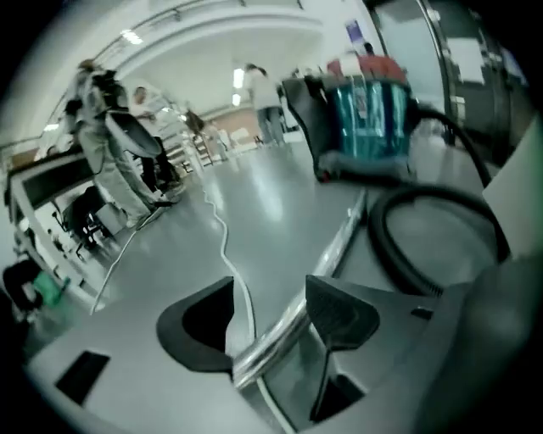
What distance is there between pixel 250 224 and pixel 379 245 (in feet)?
1.065

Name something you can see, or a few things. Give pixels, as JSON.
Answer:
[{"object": "wand", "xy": [339, 242]}]

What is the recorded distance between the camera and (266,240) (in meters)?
0.309

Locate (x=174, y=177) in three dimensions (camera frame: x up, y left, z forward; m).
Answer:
(0.665, 1.701, 1.932)

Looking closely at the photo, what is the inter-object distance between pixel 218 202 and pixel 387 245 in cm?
66.5

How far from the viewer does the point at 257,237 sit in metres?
0.327

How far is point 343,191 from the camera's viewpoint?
0.384 metres

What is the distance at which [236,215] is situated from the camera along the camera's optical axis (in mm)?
457

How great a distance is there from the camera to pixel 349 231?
0.241 metres

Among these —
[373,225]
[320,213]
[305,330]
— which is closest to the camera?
[305,330]

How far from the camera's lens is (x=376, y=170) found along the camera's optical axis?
0.321 meters

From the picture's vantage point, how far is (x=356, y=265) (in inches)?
7.57

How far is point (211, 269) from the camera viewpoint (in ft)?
0.900

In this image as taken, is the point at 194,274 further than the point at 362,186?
No

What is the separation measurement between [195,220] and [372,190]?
699 millimetres

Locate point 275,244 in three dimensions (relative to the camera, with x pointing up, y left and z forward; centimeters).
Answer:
(-6.8, -1.1, 29.0)

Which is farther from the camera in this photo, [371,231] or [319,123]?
[319,123]

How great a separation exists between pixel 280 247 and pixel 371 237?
0.192 m
